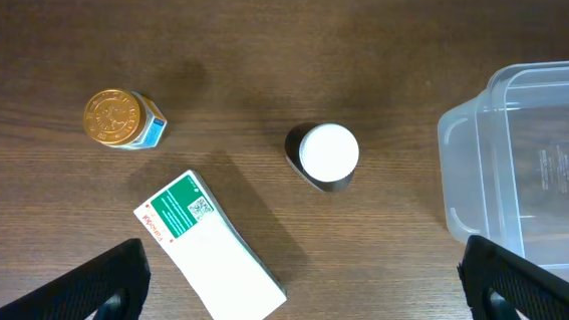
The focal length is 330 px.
For the gold-lidded jar and the dark white-capped bottle, the object farther from the fingertips of the gripper is the gold-lidded jar.
The white box seen at [212, 251] is, relative to the gripper in this image, on the left.
In image terms, the vertical direction the gold-lidded jar must move to reach the white box seen at [212, 251] is down.
